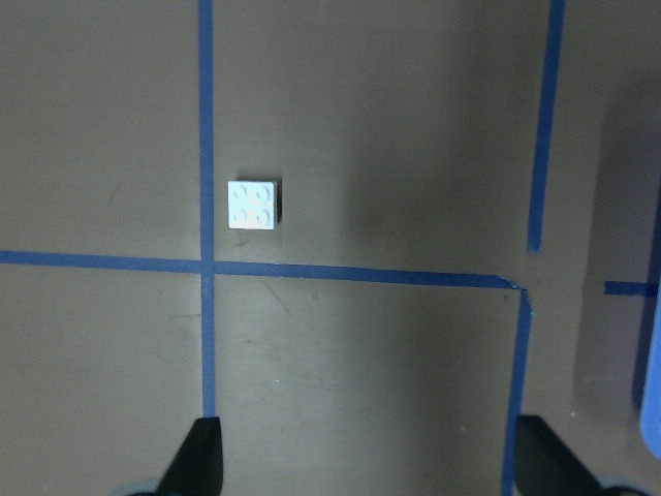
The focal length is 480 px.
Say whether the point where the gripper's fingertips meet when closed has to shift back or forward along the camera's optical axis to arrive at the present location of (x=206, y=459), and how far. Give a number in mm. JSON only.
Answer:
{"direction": "back", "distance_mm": 33}

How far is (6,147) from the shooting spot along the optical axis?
35.1 centimetres

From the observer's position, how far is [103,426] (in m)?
0.389

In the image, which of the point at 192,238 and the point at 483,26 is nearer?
the point at 483,26

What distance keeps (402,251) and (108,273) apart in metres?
0.223

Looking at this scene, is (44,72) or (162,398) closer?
(44,72)

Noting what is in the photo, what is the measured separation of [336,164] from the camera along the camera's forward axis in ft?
1.134

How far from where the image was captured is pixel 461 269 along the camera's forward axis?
0.356m

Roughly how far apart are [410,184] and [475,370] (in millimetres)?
152

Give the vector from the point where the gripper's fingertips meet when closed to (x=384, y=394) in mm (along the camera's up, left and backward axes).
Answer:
(-56, -28, -215)

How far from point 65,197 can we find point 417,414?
316 millimetres

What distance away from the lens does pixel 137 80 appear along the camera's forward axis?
1.114 feet

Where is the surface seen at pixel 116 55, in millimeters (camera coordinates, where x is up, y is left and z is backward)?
(137, 153, -337)

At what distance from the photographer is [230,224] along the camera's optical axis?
33.5 cm

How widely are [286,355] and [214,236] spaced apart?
0.353 ft

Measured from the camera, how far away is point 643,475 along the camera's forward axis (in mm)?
377

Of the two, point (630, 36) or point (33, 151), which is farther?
point (33, 151)

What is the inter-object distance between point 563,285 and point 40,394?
41.8 centimetres

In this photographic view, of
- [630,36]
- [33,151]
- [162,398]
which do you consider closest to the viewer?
[630,36]

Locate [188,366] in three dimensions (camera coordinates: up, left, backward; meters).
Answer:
(-0.091, 0.114, -0.377)

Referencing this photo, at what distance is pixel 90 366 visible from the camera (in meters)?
0.380

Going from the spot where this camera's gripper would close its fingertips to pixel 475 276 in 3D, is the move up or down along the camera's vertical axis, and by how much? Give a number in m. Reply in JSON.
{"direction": "up", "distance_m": 0.038}

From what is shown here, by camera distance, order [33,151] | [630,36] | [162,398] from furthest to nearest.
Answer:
[162,398] → [33,151] → [630,36]

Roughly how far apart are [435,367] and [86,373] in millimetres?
276

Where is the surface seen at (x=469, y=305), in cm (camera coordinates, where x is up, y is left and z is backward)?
(-4.2, -10.2, -36.0)

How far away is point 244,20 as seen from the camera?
330 millimetres

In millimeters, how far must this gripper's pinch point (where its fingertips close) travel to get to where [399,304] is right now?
206
